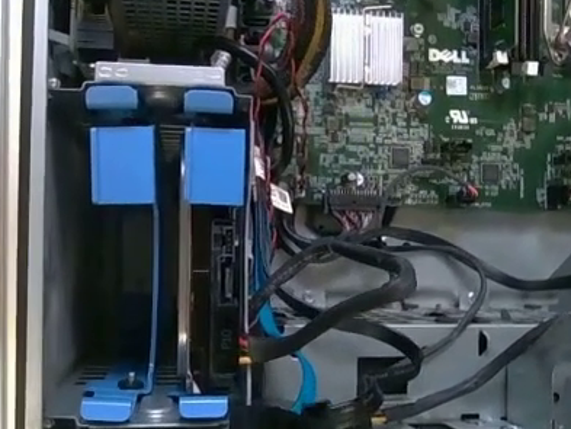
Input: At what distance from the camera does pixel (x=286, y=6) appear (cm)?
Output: The distance between the camera and pixel (x=286, y=6) comes out to 34.3 centimeters.
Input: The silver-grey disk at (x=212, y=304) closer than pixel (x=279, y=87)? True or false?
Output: true
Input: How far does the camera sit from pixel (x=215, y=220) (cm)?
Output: The z-distance from the camera to pixel (x=215, y=220) is 19.9 centimeters.
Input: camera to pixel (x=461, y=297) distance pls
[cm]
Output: The depth of pixel (x=461, y=297) is 36.8 centimeters.
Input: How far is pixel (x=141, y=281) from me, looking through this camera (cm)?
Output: In this image, the depth of pixel (x=141, y=281) is roughly 32.3 centimeters.
